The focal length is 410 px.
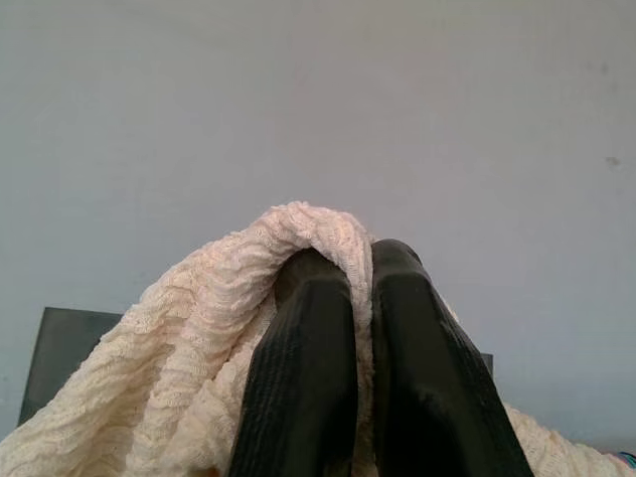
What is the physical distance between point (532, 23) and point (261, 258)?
3.284 feet

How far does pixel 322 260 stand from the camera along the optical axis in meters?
0.079

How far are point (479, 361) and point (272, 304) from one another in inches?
1.68

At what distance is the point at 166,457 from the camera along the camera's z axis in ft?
0.268

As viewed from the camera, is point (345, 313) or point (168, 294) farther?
point (168, 294)

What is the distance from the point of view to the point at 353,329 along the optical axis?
0.068 m

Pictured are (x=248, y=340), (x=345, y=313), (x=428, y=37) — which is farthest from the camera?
(x=428, y=37)

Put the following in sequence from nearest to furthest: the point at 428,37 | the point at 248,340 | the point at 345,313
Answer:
1. the point at 345,313
2. the point at 248,340
3. the point at 428,37

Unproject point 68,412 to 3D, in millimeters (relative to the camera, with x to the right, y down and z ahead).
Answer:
(-53, 37, 87)

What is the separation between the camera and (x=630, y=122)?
0.849m

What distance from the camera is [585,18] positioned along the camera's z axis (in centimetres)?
85.4

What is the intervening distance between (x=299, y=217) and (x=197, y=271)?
0.029 metres

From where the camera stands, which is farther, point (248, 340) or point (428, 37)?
point (428, 37)

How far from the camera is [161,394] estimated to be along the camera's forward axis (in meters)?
0.086

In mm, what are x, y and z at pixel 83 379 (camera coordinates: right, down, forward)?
(-52, 31, 90)

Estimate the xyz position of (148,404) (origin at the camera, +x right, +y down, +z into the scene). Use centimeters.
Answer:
(-3.7, 3.6, 8.8)

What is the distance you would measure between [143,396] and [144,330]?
0.049 ft

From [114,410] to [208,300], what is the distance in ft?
0.109

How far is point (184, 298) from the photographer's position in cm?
9.2

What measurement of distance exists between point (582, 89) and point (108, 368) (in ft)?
3.359

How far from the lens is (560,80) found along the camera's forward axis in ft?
2.767

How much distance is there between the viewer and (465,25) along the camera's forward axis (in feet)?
2.741

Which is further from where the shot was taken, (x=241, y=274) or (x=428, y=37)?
(x=428, y=37)
